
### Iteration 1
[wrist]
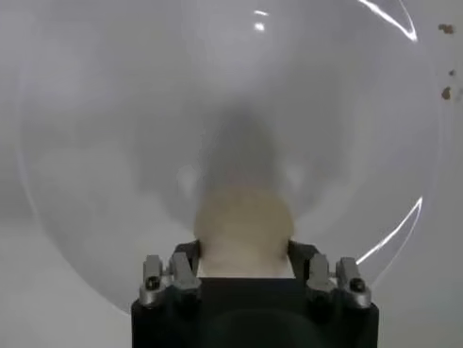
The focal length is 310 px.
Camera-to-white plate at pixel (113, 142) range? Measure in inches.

9.3 inches

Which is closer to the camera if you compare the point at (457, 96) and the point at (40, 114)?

The point at (40, 114)

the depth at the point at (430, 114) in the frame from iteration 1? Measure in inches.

9.8 inches


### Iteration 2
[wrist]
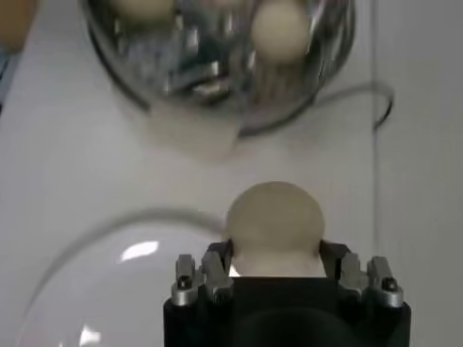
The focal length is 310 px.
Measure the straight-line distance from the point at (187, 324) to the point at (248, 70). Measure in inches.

12.2 inches


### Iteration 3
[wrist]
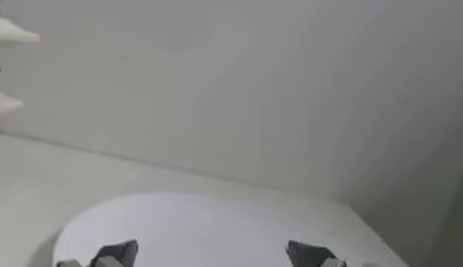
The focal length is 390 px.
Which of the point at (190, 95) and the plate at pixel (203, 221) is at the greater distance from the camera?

The point at (190, 95)

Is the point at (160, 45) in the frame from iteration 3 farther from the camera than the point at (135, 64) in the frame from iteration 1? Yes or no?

Yes

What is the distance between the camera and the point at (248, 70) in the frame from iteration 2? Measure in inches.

14.8 inches

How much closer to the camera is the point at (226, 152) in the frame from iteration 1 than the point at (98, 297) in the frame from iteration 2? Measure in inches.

6.8 inches

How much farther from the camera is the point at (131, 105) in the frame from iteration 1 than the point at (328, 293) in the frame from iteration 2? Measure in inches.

3.5 inches

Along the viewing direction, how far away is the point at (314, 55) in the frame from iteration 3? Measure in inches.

25.8 inches

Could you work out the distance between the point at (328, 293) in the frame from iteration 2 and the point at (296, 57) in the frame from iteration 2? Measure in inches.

11.5 inches

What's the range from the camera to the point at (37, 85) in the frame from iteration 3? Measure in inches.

24.7 inches

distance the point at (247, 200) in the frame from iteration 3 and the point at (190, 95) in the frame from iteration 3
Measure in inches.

7.6 inches

